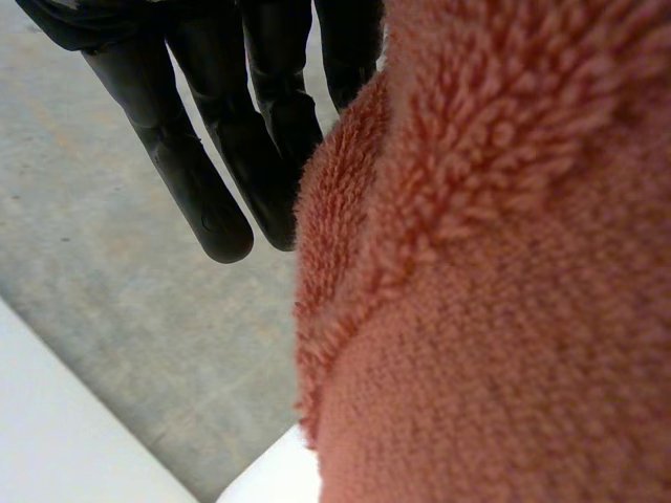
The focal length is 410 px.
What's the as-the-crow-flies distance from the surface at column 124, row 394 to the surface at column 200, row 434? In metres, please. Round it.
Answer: 0.14 metres
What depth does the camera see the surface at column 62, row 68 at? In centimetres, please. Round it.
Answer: I'd estimate 63 centimetres.
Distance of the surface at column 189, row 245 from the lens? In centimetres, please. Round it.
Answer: The surface at column 189, row 245 sits about 67 centimetres away.
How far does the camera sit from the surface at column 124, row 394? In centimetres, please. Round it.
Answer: It's about 65 centimetres away.
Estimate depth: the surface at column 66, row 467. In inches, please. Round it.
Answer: Its depth is about 19 inches.
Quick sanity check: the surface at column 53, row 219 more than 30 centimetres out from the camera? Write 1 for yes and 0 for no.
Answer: 1
